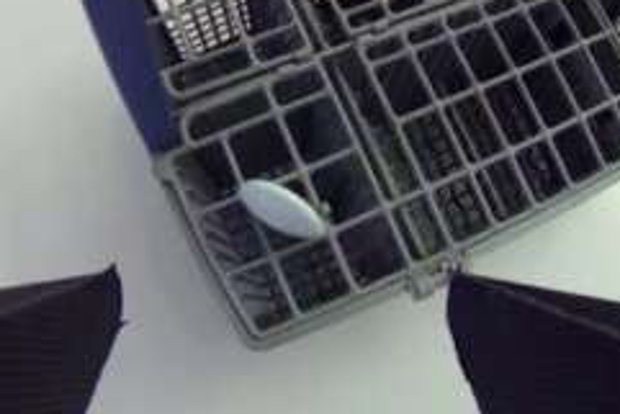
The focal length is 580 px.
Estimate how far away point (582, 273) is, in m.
0.269
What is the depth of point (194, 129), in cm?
17.0
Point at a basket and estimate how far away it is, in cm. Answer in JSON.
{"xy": [515, 78], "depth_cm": 17.1}
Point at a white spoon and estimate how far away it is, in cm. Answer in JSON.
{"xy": [286, 199], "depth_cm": 14.1}
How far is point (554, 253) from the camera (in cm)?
27.3
